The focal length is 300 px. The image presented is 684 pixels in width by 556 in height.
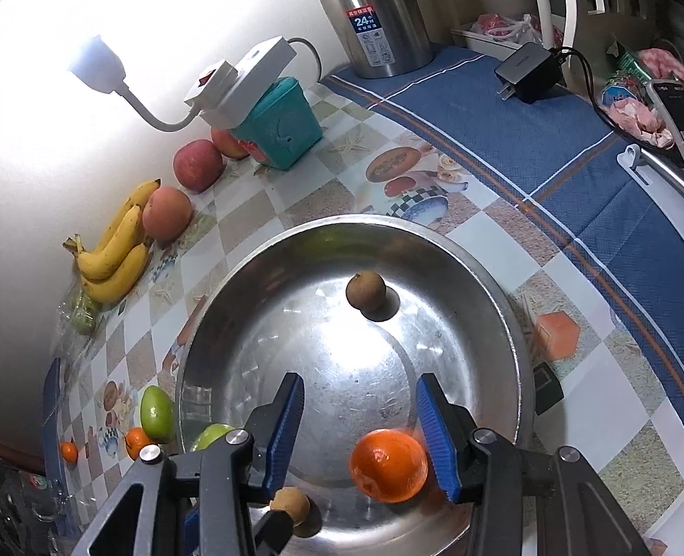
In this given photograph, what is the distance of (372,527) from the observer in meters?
0.127

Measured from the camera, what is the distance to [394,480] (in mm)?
112

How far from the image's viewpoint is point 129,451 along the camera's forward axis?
0.196 metres

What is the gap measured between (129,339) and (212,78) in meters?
0.317

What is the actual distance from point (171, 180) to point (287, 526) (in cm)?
50.2

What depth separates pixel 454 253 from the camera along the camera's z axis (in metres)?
0.154

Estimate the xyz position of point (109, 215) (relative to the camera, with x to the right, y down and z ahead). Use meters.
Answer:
(-0.417, -0.122, 0.407)

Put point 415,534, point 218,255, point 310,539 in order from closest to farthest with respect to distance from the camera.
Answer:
point 415,534
point 310,539
point 218,255

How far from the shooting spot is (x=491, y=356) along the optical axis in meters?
0.135

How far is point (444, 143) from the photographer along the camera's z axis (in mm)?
242

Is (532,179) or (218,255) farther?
(218,255)

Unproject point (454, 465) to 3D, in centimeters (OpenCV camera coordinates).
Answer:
(3.0, 4.9, 6.4)

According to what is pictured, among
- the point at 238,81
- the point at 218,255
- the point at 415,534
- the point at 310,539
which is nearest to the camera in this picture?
the point at 415,534

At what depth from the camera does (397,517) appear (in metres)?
0.126

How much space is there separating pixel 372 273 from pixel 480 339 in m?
0.077

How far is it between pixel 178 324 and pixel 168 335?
0.019 m

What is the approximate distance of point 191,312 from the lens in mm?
273

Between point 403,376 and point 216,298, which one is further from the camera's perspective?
point 216,298

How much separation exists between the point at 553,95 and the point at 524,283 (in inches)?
10.03

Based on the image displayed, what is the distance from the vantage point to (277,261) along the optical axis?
0.220 m

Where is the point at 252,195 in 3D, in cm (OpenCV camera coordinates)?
(-10.1, -9.4, 31.7)

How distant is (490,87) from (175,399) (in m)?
0.440
